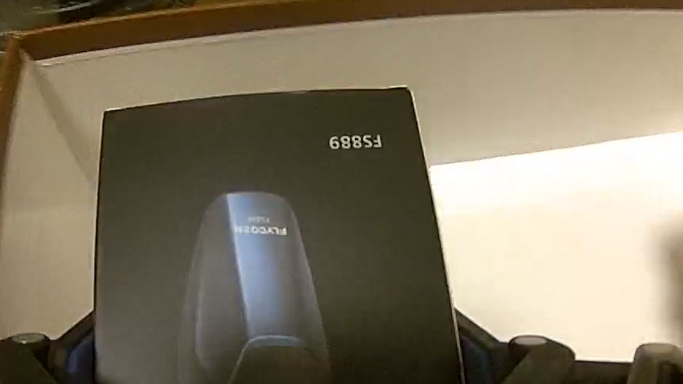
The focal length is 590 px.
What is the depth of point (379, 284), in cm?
11.6
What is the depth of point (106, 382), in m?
0.108
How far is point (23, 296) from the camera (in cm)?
16.0
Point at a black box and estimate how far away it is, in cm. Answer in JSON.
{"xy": [276, 315], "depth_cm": 10.8}
